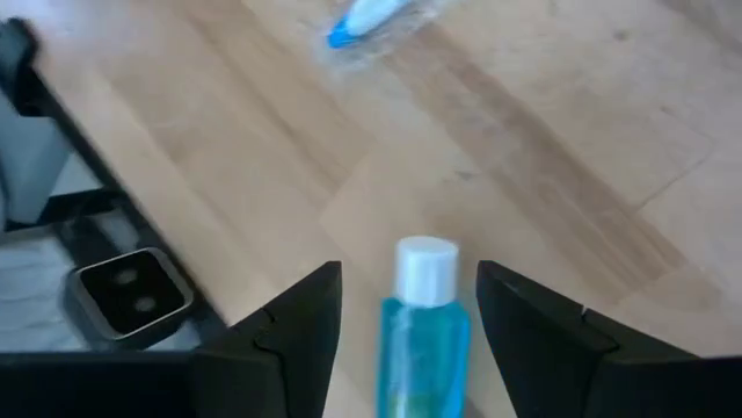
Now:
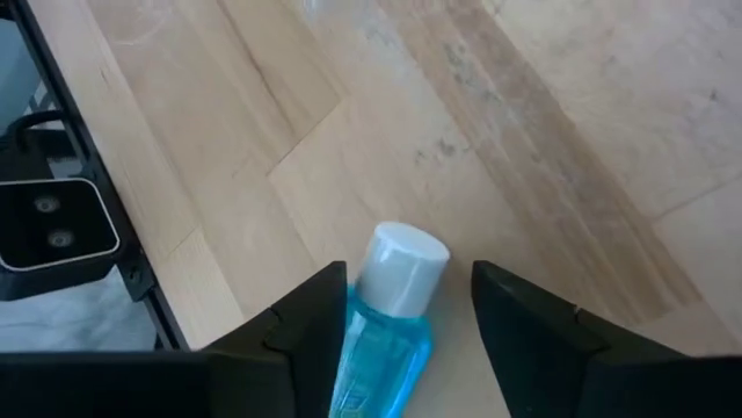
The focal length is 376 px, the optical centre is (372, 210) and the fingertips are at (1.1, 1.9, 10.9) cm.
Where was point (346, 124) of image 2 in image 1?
[377, 167]
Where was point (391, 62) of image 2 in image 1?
[405, 113]
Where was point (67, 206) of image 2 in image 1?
[142, 275]
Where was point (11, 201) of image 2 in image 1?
[99, 281]
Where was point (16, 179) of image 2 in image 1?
[93, 262]
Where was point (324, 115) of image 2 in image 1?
[355, 162]
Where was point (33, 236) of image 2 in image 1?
[123, 306]
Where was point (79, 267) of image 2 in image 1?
[162, 326]
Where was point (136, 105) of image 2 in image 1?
[182, 175]
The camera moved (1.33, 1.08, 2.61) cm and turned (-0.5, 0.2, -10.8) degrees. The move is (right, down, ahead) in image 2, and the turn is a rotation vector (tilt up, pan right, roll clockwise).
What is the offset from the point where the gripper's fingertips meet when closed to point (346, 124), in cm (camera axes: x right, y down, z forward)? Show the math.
In image 1: (377, 167)
Lens distortion: small
Without the rotation = (377, 167) rotated by (0.5, -0.2, 10.8) degrees = (384, 165)
Shift in y = 165 - 124 = 41 px
Pixels from centre = 165 - 210 = -45 px
Depth = (focal length * move down - pixels from centre * move ahead) / shift = (376 * 1.08 - (-45) * 2.61) / 41 = (406.08 - (-117.45)) / 41 = 523.53 / 41 = 12.8 cm
Right of the camera = (x - centre x) * depth / focal length = (346 - 372) * 12.8 / 376 = -0.9 cm
Down from the camera = (y - centre y) * depth / focal length = (124 - 210) * 12.8 / 376 = -2.9 cm
From the fingertips = (right, down, depth) - fingertips = (-0.9, -2.9, 12.8) - (1.1, 1.9, 10.9) = (-2.0, -4.8, 1.9) cm
Would closing now pinch that exact spot? no
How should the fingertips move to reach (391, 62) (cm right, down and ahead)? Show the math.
In image 1: (405, 113)
Lens distortion: small
Without the rotation = (405, 113) rotated by (0.5, -0.2, 10.8) degrees = (422, 117)
Shift in y = 117 - 62 = 55 px
Pixels from centre = 117 - 210 = -93 px
Depth = (focal length * move down - pixels from centre * move ahead) / shift = (376 * 1.08 - (-93) * 2.61) / 55 = (406.08 - (-242.73)) / 55 = 648.81 / 55 = 11.8 cm
Right of the camera = (x - centre x) * depth / focal length = (391 - 372) * 11.8 / 376 = 0.6 cm
Down from the camera = (y - centre y) * depth / focal length = (62 - 210) * 11.8 / 376 = -4.6 cm
From the fingertips = (right, down, depth) - fingertips = (0.6, -4.6, 11.8) - (1.1, 1.9, 10.9) = (-0.5, -6.5, 0.9) cm
Would closing now pinch that exact spot? no
